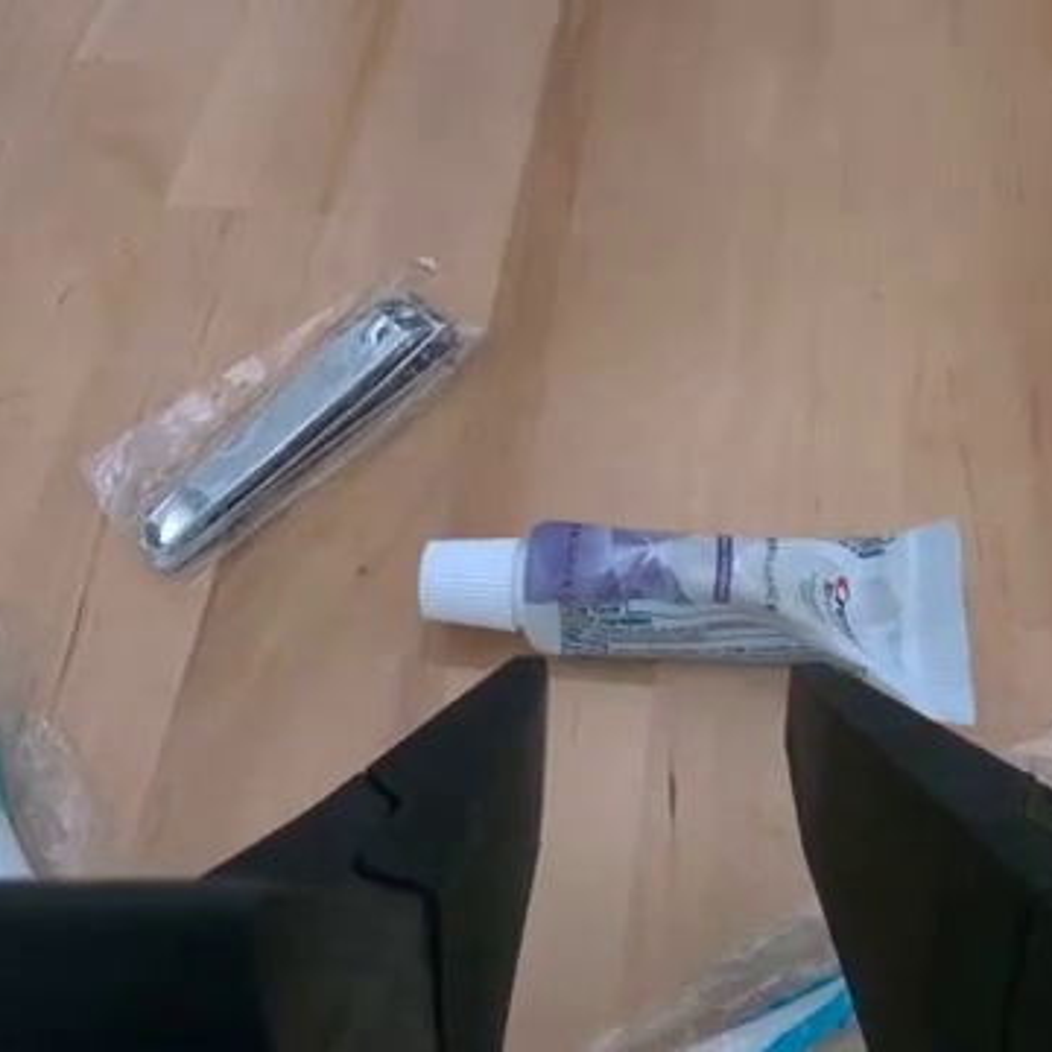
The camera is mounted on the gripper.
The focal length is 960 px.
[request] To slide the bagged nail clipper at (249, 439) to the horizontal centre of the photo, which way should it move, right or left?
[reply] Right
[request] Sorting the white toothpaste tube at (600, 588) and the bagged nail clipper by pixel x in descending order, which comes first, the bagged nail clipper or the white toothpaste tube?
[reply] The white toothpaste tube
